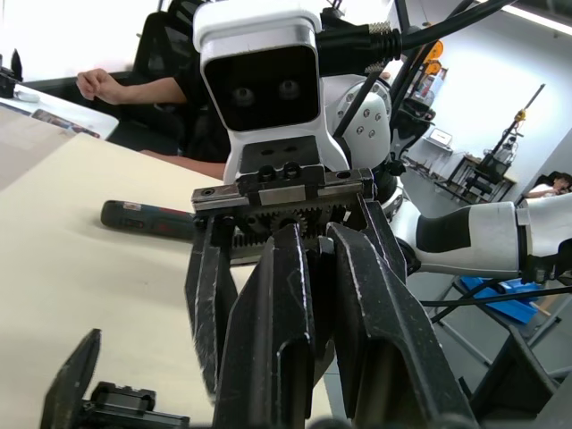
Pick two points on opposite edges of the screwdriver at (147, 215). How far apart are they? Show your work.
Physical span: about 3.5 cm
Edges: (145, 233), (149, 205)
Span in pixels = sqrt((149 - 145)^2 + (233 - 205)^2) = 28 px
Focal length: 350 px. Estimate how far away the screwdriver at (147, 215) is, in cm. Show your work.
Depth = focal length * physical span / span in pixels = 350 * 3.5 / 28 = 43.8 cm
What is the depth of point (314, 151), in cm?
14.0
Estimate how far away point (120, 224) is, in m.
0.42
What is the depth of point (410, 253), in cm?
34.0
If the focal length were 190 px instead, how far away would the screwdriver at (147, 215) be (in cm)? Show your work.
Depth = focal length * physical span / span in pixels = 190 * 3.5 / 28 = 23.8 cm
